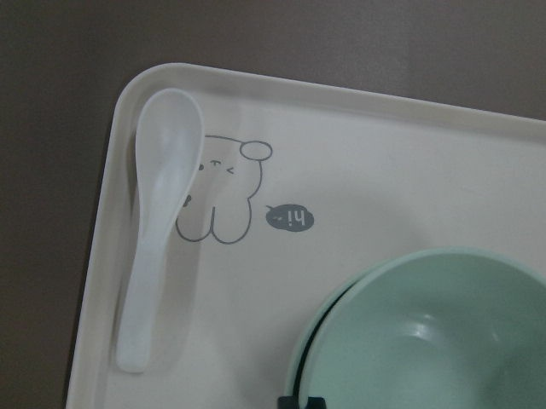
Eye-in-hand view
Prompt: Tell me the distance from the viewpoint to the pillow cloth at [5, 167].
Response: I don't see any pillow cloth in this image.

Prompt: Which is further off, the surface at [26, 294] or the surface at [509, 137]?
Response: The surface at [509, 137]

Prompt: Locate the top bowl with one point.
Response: [426, 341]

